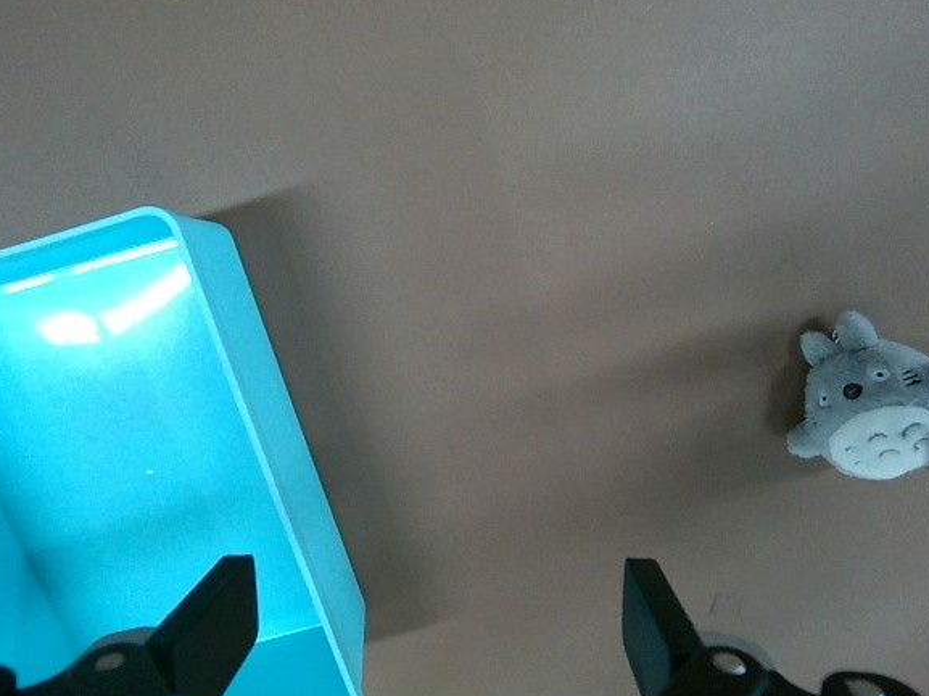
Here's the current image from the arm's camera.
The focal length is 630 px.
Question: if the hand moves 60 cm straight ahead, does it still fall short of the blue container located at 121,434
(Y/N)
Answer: N

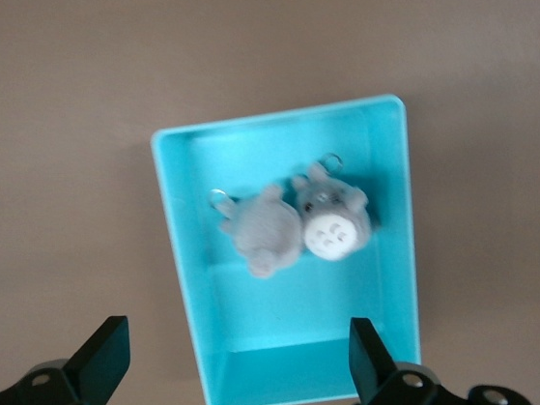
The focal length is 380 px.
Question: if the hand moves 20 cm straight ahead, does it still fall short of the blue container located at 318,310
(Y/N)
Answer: Y

